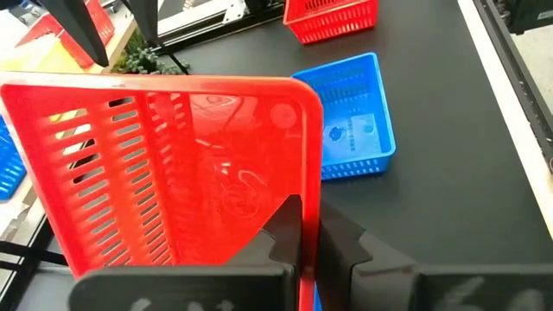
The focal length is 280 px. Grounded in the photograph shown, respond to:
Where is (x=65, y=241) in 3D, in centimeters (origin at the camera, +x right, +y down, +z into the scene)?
(-9.4, 3.7, 12.2)

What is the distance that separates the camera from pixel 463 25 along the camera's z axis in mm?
394

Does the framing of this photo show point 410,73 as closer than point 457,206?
No

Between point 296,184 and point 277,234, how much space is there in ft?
0.22

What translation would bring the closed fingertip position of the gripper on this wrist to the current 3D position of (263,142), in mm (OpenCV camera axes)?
(-17, -27, 27)

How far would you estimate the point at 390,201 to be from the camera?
0.31 m

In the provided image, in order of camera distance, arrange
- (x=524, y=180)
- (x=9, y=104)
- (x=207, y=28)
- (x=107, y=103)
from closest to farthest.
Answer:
(x=9, y=104) → (x=107, y=103) → (x=524, y=180) → (x=207, y=28)

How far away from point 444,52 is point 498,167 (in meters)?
0.18

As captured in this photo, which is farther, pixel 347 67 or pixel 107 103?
pixel 347 67

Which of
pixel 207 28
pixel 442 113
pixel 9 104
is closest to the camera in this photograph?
pixel 9 104

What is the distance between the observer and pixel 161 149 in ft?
0.51

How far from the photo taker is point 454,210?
0.910 feet

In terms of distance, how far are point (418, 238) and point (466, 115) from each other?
0.16 meters

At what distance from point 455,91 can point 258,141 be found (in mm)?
319

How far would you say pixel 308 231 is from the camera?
82 millimetres

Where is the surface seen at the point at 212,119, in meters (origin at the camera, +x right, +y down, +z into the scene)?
(-0.033, -0.019, 0.141)

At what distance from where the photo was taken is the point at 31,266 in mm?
471

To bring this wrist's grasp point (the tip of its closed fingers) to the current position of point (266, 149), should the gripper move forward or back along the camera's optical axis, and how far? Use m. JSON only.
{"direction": "forward", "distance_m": 0.028}

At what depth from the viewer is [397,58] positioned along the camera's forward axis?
1.344ft

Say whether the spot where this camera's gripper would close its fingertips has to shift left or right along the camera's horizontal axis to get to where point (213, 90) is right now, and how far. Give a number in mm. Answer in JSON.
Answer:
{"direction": "left", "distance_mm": 28}

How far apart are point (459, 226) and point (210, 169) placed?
249 millimetres

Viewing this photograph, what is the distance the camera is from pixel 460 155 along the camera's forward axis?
0.997 feet

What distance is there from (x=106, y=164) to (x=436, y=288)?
14.6 cm

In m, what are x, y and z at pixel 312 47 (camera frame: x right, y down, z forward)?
(0.059, -0.199, 0.498)

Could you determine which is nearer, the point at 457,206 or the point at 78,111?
the point at 78,111

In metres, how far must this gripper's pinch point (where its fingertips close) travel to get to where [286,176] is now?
0.03

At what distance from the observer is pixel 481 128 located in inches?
12.20
